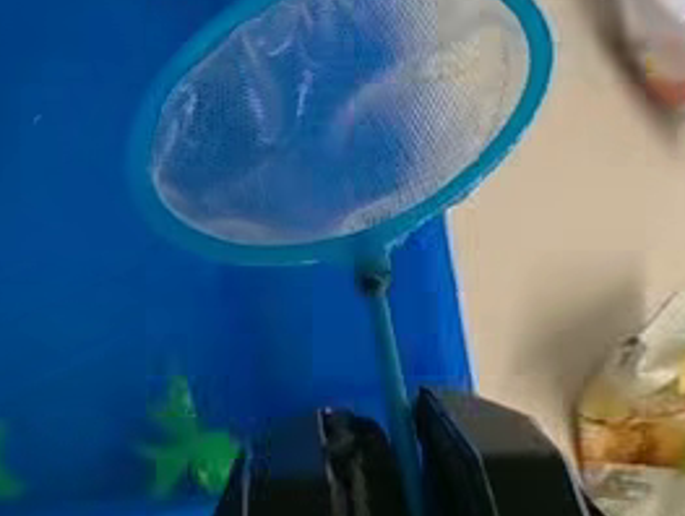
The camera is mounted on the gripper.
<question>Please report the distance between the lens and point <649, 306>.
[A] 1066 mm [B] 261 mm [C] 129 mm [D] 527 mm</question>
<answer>D</answer>
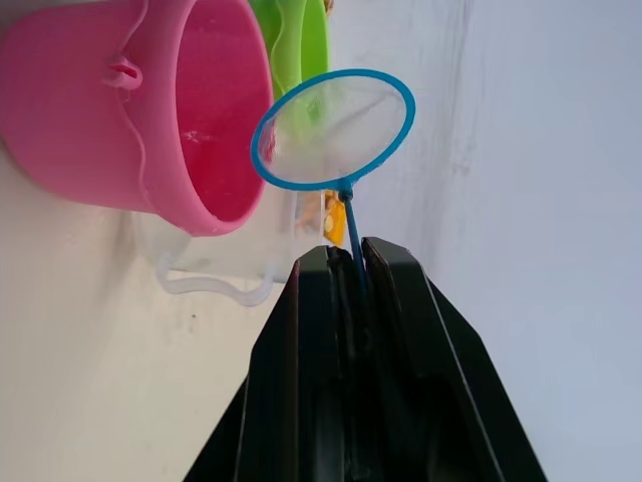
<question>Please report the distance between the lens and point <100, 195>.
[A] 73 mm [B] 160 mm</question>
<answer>B</answer>
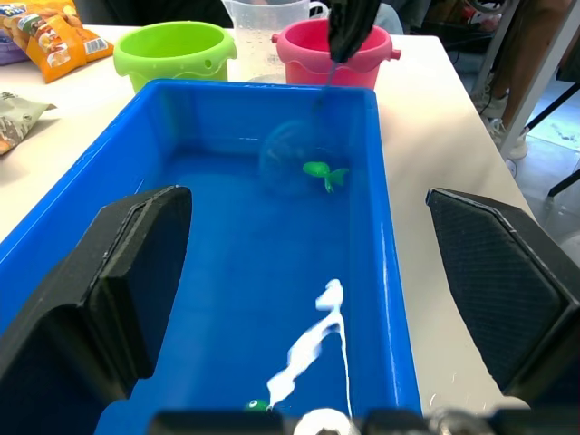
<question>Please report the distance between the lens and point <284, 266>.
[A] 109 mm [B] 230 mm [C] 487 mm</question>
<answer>B</answer>
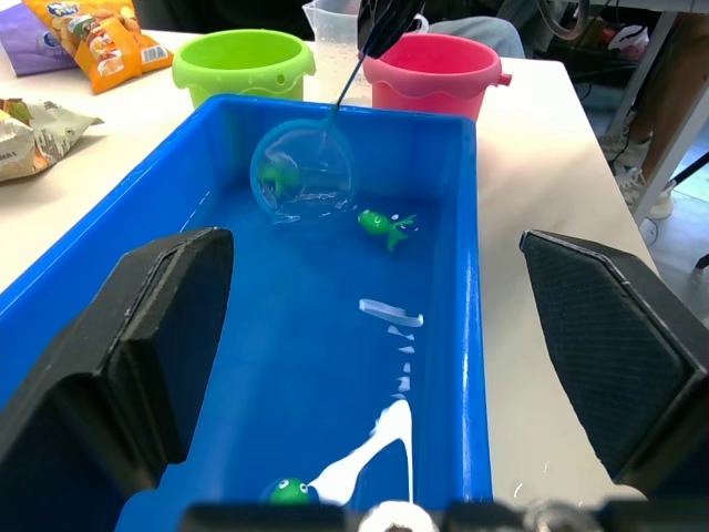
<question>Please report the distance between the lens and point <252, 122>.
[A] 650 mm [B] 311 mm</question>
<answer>B</answer>
